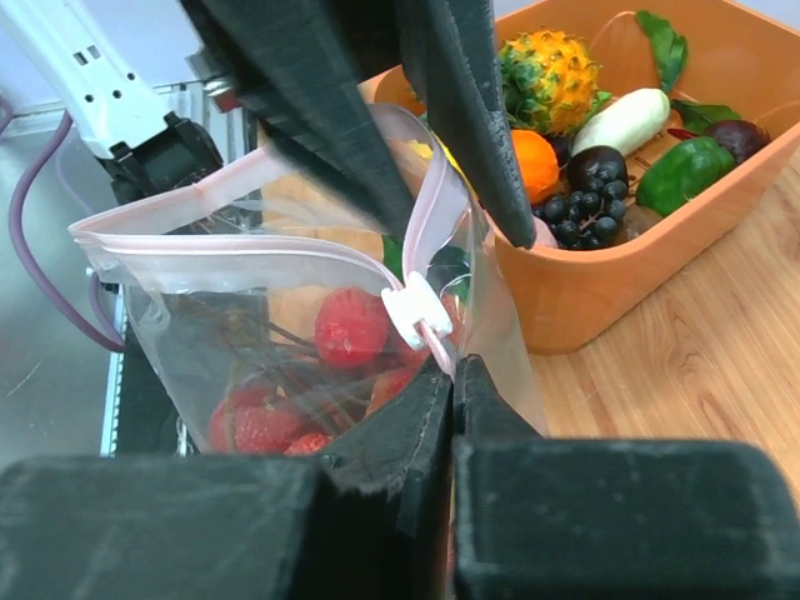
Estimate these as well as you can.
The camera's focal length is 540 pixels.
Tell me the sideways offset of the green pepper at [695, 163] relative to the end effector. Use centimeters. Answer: 20.2 centimetres to the right.
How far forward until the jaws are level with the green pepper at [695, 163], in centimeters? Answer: ~32.4 centimetres.
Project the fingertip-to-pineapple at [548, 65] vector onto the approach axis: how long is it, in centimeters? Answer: ~37.1 centimetres.
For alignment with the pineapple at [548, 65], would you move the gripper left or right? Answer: Right.
